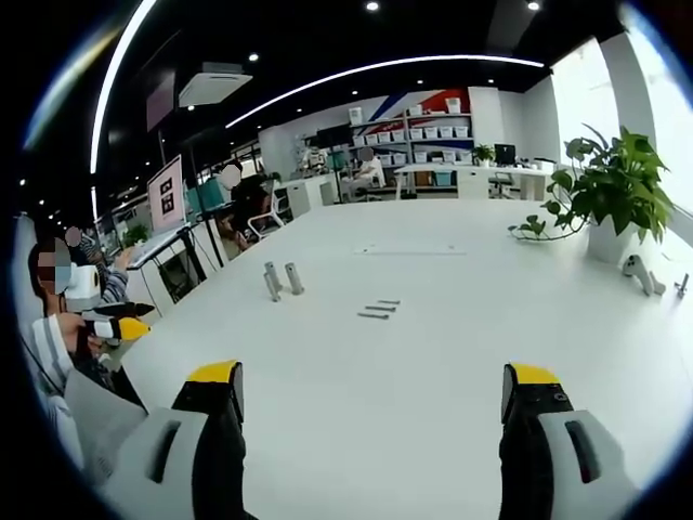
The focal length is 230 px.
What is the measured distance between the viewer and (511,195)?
3.305 meters

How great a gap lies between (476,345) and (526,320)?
0.102 meters

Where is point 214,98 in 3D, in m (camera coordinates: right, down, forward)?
(-2.221, -2.528, 2.218)

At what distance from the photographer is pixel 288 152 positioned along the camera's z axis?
18.050 feet

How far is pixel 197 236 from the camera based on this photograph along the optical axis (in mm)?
1750

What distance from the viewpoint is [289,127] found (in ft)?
17.349

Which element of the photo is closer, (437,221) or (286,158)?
(437,221)

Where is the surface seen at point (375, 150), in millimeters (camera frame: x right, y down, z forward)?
(305, -2674, 4846)

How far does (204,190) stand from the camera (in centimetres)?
154.6

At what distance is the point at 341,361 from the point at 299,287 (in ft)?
0.700

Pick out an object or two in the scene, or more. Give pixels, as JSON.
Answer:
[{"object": "potted plant", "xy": [612, 190]}]

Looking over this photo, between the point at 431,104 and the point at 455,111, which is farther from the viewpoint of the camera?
the point at 431,104

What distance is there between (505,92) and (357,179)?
3993 millimetres

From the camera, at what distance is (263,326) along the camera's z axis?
37.7cm

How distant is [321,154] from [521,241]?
4.482m

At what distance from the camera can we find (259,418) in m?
0.212

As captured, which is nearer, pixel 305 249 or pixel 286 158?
pixel 305 249

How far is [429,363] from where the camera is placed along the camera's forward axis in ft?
0.860
